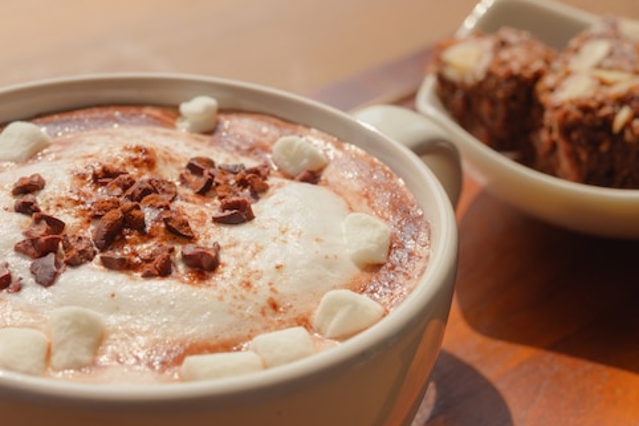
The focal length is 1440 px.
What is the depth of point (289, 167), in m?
0.273
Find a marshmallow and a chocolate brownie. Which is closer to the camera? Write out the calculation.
Marshmallow: pixel (220, 365), depth ≈ 21.3 cm
Chocolate brownie: pixel (493, 85), depth ≈ 36.4 cm
Depths: 21.3 < 36.4
Answer: marshmallow
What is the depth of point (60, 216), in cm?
24.8
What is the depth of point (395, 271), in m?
0.245
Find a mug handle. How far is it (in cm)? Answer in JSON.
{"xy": [419, 142], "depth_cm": 28.1}
